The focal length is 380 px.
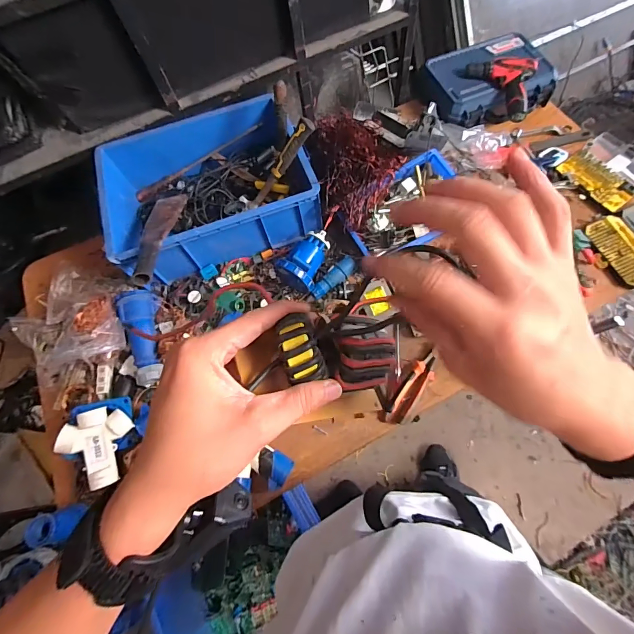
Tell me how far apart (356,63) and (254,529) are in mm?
1657

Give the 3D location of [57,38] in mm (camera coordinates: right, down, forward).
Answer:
(-538, -583, 747)

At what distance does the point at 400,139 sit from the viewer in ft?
2.93

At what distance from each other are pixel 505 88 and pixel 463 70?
5.21 inches

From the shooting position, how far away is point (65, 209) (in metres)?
1.69

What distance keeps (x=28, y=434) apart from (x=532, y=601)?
1309 mm

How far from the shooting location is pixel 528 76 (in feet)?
3.16

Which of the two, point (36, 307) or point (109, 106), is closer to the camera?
point (109, 106)

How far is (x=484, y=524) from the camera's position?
21.33 inches

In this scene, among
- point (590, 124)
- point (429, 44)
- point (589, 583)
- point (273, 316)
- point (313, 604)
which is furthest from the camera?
point (590, 124)

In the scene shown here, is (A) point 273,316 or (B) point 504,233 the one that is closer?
(B) point 504,233

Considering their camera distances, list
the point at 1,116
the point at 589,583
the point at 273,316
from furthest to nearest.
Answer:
the point at 589,583
the point at 1,116
the point at 273,316

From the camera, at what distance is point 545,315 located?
0.569 feet

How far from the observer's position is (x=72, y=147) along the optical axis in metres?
0.93

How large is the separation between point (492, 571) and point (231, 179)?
0.96 m

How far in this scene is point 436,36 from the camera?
1.64 m

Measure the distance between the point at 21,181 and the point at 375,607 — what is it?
3.674ft

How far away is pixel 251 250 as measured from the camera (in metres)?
0.96

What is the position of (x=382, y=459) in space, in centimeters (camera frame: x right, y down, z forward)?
(24.6, 51.0, 147.0)

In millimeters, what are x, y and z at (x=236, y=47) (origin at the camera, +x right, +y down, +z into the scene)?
(-228, -765, 997)

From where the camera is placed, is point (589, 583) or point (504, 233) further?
point (589, 583)

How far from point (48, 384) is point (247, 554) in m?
0.76

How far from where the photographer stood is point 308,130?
81.0 cm
